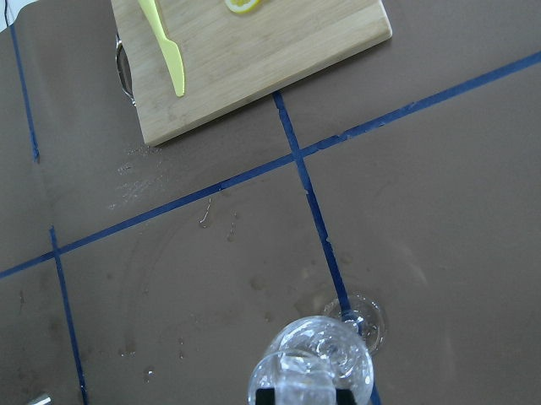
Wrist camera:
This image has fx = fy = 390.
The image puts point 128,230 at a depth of 53.9 centimeters.
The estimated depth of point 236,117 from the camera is 48.7 centimeters.
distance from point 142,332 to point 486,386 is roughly 40.5 centimeters
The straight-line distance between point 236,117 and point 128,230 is 21.8 centimeters.
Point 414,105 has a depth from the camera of 40.8 centimeters.
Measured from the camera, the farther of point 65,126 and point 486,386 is point 65,126.
